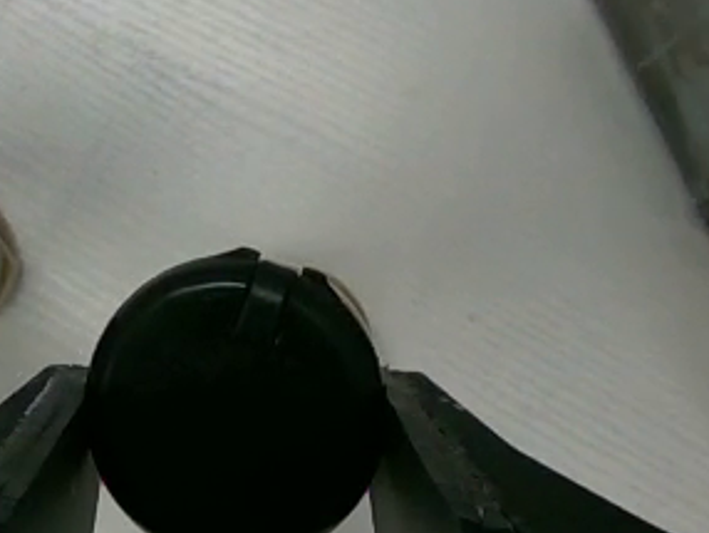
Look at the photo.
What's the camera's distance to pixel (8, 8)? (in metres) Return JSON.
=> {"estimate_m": 0.243}
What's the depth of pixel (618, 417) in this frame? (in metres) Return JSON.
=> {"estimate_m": 0.250}
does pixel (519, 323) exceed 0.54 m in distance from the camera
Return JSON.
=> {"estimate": false}
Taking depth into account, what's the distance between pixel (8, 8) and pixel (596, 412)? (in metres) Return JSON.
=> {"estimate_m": 0.180}
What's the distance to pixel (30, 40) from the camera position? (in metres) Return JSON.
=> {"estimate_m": 0.243}
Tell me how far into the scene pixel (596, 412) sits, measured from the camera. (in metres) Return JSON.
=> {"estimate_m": 0.249}
